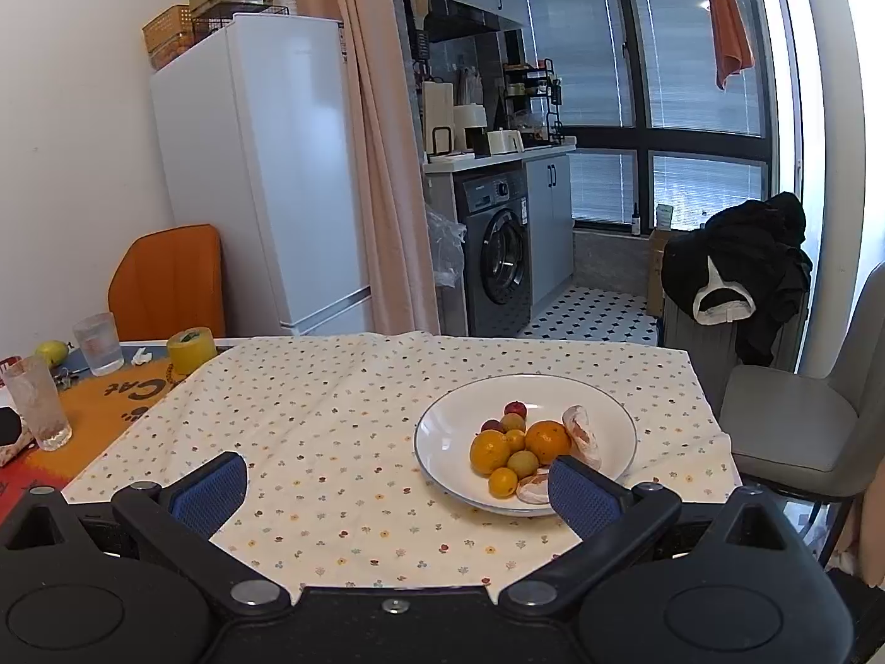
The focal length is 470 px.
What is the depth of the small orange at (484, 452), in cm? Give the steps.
Actual span ~ 3.7 cm
Endpoints: (470, 461), (506, 440)
Span in the image = sqrt((506 - 470)**2 + (461 - 440)**2) = 42 px
Distance = focal length * actual span / span in the image = 470 * 3.7 / 42 = 41.4 cm
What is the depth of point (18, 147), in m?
0.97
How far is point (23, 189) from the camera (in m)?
1.01
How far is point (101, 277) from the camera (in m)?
1.29
